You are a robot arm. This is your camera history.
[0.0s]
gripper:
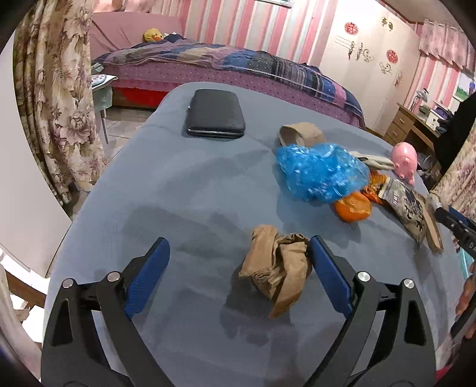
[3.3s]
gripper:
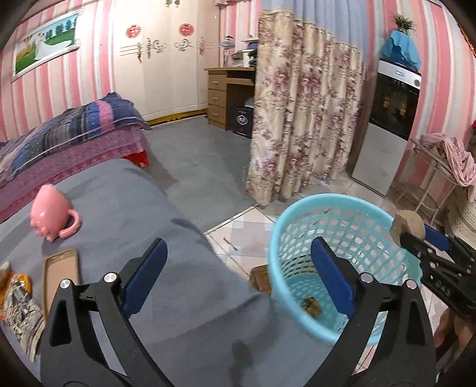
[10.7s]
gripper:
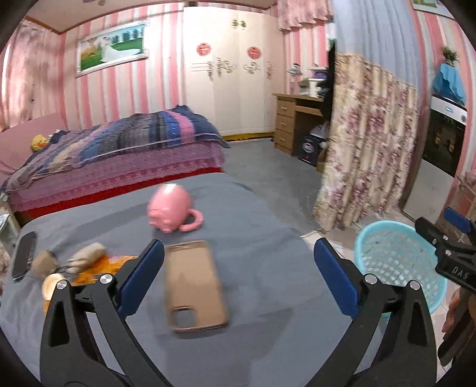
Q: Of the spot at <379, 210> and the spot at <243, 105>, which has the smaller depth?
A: the spot at <379, 210>
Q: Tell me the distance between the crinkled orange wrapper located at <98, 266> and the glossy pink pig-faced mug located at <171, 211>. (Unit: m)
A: 0.171 m
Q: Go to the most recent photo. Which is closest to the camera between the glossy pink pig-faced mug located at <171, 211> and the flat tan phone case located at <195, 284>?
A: the flat tan phone case
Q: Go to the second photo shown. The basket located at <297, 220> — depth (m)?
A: 0.279 m
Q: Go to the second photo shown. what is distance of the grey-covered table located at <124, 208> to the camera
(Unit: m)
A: 0.249 m
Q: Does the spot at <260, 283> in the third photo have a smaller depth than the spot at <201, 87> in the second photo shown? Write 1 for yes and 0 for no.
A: 1
